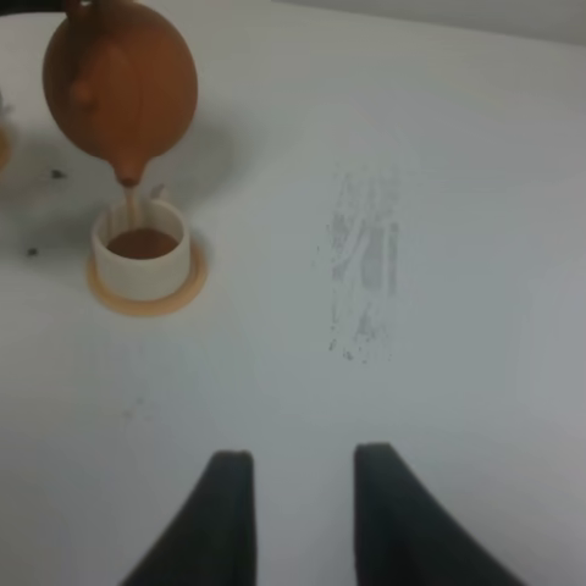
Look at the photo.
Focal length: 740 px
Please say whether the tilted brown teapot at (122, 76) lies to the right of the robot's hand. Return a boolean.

False

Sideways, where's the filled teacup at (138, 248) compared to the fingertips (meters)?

Left: 0.075 m

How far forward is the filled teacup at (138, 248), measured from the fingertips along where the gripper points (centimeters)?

33.3 cm

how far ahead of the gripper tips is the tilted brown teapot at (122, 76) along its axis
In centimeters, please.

27.1 cm

